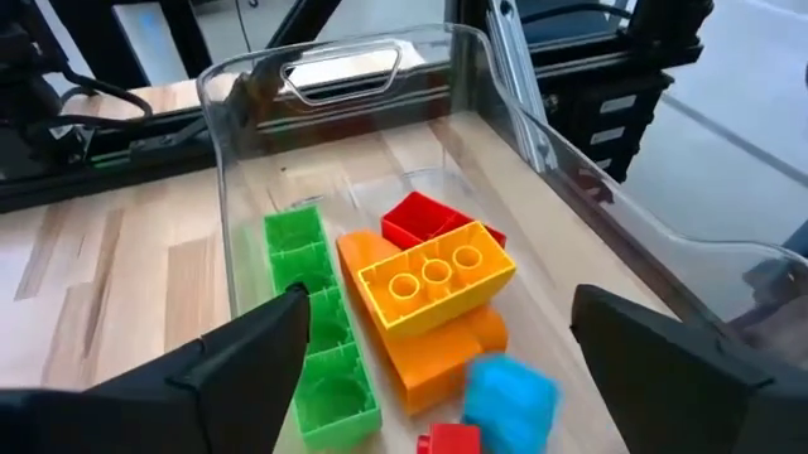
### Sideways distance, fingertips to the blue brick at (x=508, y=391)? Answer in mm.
28 mm to the right.

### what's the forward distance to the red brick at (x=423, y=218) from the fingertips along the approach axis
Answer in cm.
12 cm.

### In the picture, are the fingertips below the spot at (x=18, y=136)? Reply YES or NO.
YES.

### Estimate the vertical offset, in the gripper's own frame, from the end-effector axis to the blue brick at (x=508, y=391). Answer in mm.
55 mm down.

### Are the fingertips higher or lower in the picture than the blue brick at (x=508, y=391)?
Higher.

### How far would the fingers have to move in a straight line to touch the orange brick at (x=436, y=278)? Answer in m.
0.07 m.

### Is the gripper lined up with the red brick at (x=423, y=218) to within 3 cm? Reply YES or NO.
YES.

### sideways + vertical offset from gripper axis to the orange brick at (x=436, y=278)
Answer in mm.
2 mm to the right, then 27 mm down.

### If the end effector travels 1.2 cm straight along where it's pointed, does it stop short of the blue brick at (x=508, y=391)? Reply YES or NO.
YES.

